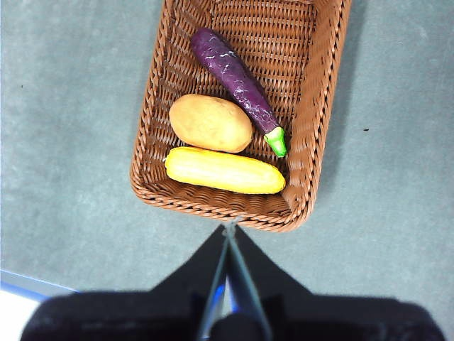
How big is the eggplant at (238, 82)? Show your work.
Actual size ≈ 15.0 cm
Edges: (196, 31), (283, 136)
Size in pixels = √((283 − 196)² + (136 − 31)²) = 136 px
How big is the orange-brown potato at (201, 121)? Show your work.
Actual size ≈ 8.7 cm
Edges: (169, 116), (252, 129)
Size in pixels = √((252 − 169)² + (129 − 116)²) = 84 px
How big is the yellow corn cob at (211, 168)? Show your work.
Actual size ≈ 13.0 cm
Edges: (165, 160), (284, 182)
Size in pixels = √((284 − 165)² + (182 − 160)²) = 121 px
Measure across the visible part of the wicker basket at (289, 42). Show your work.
Actual size ≈ 19.4 cm
Edges: (146, 85), (328, 119)
Size in pixels = √((328 − 146)² + (119 − 85)²) = 185 px
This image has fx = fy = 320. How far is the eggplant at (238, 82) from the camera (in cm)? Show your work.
Distance from the camera = focal length × actual size ÷ size in pixels = 320 × 15.0 ÷ 136 = 35.3 cm
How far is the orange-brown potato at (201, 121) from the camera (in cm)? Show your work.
Distance from the camera = focal length × actual size ÷ size in pixels = 320 × 8.7 ÷ 84 = 33.1 cm
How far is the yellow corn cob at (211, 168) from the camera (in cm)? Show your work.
Distance from the camera = focal length × actual size ÷ size in pixels = 320 × 13.0 ÷ 121 = 34.4 cm
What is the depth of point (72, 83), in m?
0.435
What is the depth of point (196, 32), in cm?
35.8
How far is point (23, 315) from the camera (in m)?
0.416
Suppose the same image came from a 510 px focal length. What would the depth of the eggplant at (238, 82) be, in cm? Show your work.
Distance from the camera = focal length × actual size ÷ size in pixels = 510 × 15.0 ÷ 136 = 56.2 cm
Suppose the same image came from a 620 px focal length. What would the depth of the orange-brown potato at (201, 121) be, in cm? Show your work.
Distance from the camera = focal length × actual size ÷ size in pixels = 620 × 8.7 ÷ 84 = 64.2 cm
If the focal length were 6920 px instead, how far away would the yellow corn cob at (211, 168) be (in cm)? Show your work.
Distance from the camera = focal length × actual size ÷ size in pixels = 6920 × 13.0 ÷ 121 = 743.5 cm
